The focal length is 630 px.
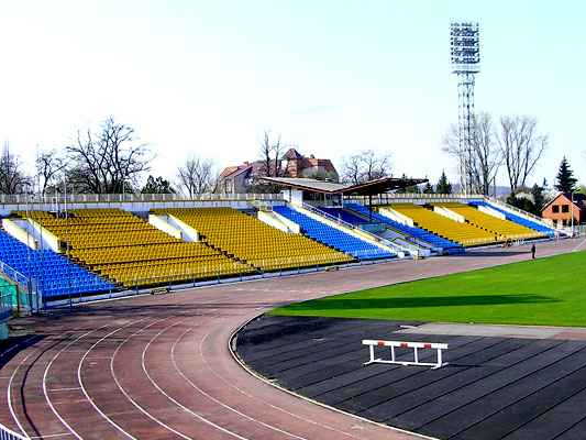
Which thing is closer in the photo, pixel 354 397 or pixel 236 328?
pixel 354 397

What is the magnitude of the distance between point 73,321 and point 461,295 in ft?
60.2

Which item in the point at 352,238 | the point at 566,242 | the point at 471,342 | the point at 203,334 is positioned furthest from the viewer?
the point at 566,242

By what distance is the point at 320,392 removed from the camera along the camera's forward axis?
15446 mm

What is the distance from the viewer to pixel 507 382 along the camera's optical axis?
1522 centimetres

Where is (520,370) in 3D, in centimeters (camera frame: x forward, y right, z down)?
(1625, 596, 393)

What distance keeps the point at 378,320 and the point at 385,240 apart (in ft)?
117

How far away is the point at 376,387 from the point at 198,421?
4.49 metres

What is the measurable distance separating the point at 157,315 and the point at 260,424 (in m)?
16.6

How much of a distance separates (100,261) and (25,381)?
22.9 metres

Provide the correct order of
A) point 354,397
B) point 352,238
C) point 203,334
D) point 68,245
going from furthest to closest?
point 352,238 → point 68,245 → point 203,334 → point 354,397

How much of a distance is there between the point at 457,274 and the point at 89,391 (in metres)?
30.3

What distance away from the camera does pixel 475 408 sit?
1337 cm

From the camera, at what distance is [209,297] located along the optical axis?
3492 cm

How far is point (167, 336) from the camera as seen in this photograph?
946 inches

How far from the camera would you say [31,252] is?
3826cm

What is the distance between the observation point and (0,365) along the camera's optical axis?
19734mm

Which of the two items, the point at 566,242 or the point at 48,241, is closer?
the point at 48,241

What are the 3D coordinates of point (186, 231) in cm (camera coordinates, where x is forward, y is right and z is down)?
(5034, -842, 92)

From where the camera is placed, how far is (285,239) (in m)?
54.3

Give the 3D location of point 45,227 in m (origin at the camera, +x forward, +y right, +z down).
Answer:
(42.40, -16.28, 0.47)

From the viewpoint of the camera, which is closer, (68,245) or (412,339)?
(412,339)

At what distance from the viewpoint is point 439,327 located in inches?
895
